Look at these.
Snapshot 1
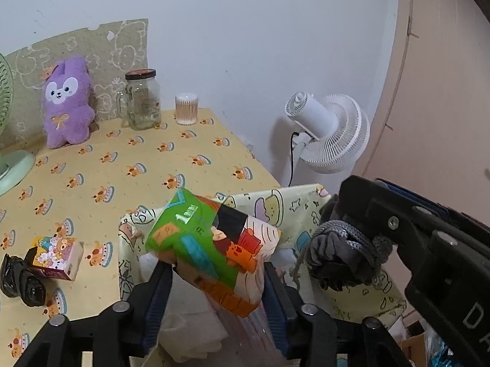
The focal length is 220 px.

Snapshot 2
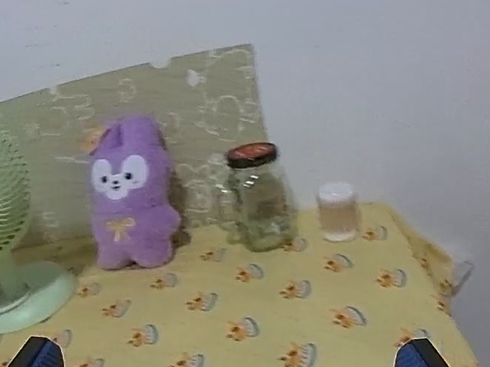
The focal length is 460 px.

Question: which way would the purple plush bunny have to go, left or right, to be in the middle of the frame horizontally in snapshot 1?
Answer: Right.

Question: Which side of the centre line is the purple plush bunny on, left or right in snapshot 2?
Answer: Left.

